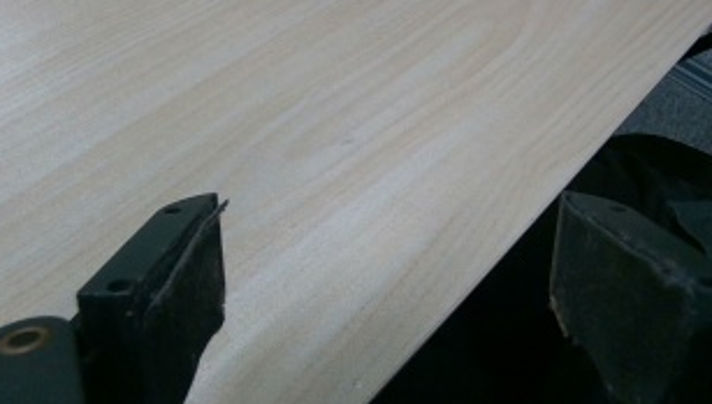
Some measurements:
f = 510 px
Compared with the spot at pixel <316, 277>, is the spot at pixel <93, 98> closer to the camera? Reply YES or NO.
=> NO.
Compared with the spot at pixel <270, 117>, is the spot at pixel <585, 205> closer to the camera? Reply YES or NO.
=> YES.
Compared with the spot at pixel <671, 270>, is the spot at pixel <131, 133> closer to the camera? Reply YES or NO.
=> NO.
